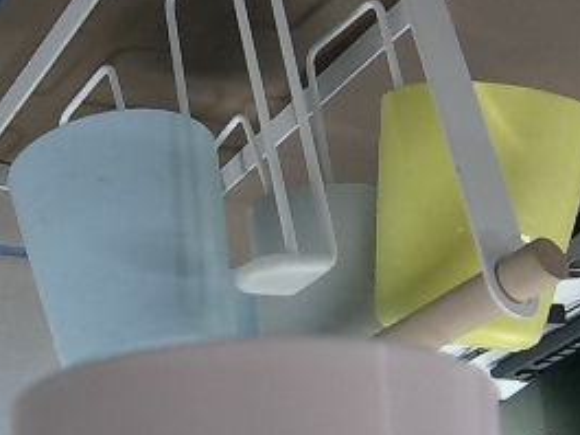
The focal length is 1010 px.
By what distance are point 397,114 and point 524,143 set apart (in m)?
0.044

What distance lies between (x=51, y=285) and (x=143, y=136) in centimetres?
5.7

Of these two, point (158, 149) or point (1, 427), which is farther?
point (1, 427)

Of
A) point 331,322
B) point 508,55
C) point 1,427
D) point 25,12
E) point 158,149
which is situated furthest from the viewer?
point 1,427

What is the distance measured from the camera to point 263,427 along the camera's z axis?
0.114 meters

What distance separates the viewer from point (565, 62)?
50.7cm

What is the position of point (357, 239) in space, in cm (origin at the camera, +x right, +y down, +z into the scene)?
(2.5, 0.8, 38.0)

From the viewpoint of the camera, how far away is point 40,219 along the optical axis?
0.328 meters

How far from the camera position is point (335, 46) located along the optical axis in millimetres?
454

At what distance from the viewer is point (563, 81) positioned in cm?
52.1

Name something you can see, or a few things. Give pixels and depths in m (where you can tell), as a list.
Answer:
- rack (285, 7)
- yellow cup (449, 193)
- blue cup (117, 239): 0.315 m

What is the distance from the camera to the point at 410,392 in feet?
0.403

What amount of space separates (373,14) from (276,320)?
0.146 meters

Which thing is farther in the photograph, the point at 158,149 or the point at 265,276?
the point at 158,149

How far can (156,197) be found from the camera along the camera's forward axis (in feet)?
1.051

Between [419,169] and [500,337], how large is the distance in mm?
62

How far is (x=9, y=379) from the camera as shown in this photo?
0.720 meters

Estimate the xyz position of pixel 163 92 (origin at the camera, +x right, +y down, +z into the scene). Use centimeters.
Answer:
(-5.8, -5.7, 46.1)
